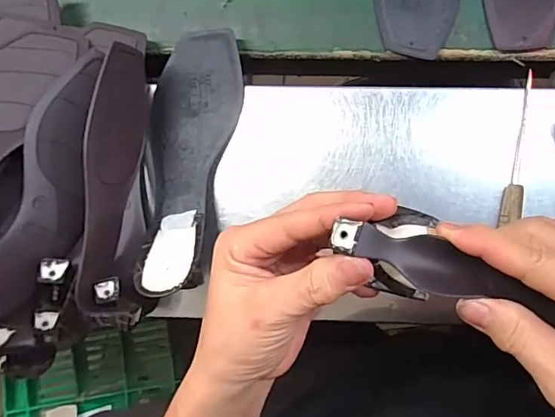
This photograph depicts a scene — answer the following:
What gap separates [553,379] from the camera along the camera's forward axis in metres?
0.206

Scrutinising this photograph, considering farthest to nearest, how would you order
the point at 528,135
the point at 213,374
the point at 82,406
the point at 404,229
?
the point at 82,406, the point at 528,135, the point at 213,374, the point at 404,229

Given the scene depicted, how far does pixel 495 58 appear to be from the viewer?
38.3 centimetres

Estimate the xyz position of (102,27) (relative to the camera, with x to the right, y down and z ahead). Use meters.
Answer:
(-0.152, -0.165, 0.450)

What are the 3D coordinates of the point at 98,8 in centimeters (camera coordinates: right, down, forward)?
(-16.7, -19.6, 48.3)

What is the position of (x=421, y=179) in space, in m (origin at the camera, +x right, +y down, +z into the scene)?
(0.122, -0.024, 0.379)

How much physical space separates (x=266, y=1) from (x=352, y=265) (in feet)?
1.019

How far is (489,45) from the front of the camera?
382 millimetres

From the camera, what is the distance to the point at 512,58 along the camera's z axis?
37.8cm

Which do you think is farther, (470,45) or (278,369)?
(470,45)

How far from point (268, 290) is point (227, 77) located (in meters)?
0.236

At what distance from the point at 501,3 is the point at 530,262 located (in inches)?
11.25

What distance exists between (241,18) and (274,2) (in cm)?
3.5

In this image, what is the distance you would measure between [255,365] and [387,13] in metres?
0.315

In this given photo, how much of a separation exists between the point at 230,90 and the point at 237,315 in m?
0.226

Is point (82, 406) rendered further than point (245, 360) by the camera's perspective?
Yes

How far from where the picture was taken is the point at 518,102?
36.1cm

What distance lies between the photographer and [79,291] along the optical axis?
1.278ft

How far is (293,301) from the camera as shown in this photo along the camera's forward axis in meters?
0.245

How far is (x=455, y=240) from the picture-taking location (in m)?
0.227

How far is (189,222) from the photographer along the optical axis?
16.03 inches

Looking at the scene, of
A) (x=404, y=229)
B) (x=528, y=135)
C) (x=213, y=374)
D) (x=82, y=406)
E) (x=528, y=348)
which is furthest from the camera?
(x=82, y=406)

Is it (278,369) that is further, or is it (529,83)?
(529,83)
